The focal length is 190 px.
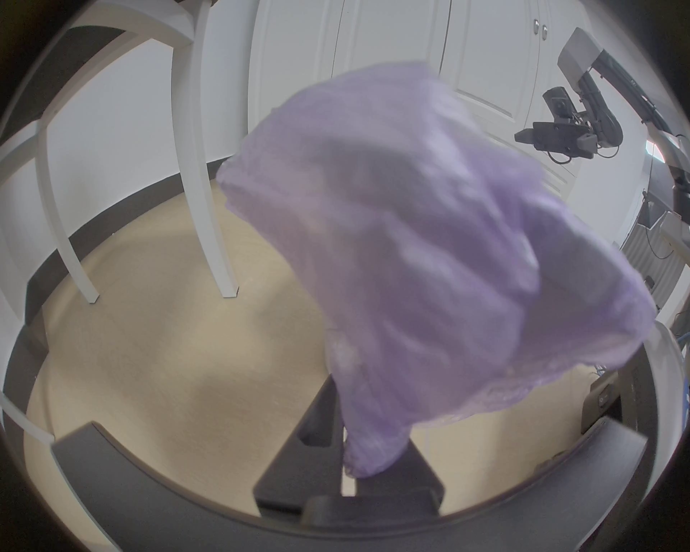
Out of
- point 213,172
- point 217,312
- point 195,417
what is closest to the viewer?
point 195,417

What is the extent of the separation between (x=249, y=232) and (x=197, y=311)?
0.257 meters

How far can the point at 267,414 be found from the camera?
17.3cm

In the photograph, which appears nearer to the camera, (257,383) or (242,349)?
(257,383)

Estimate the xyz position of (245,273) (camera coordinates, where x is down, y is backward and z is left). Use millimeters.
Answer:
(-5, -336, 190)

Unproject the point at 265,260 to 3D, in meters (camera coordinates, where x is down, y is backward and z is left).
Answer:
(-0.034, -0.373, 0.165)

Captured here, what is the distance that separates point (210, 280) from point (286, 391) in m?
0.251

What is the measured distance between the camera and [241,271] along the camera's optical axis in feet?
1.110

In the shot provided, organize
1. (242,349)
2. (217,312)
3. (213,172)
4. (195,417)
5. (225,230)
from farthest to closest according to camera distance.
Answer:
1. (213,172)
2. (225,230)
3. (217,312)
4. (242,349)
5. (195,417)

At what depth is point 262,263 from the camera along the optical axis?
0.365 m

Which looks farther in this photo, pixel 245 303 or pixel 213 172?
pixel 213 172

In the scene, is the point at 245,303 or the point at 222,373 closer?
the point at 222,373

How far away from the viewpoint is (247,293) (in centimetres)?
30.0

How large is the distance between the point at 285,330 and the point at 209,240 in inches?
6.57

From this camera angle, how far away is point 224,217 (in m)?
0.498

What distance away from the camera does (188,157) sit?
14.4 centimetres

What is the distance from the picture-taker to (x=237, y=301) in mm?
284

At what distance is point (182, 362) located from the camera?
0.627 ft

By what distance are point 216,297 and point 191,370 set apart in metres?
0.131

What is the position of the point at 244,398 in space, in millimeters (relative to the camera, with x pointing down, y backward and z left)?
(146, -181, 119)

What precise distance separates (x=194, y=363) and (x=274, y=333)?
0.399 ft

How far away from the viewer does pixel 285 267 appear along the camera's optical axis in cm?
36.3

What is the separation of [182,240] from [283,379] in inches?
17.73
